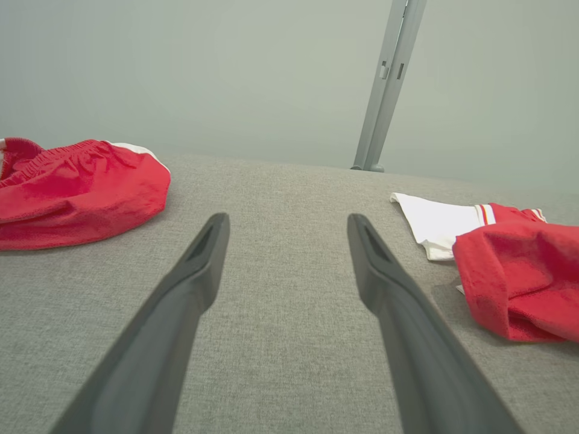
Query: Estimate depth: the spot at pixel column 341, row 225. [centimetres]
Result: The camera is 32 centimetres from the spot at pixel column 341, row 225.
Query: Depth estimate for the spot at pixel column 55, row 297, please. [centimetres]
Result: 21 centimetres from the camera.
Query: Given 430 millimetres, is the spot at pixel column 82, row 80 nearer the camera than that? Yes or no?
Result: no
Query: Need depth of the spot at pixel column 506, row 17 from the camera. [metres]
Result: Estimated at 0.63 metres.
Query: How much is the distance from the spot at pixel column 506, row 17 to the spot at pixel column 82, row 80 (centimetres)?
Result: roughly 97 centimetres
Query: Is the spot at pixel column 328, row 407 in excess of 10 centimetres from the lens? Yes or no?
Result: yes
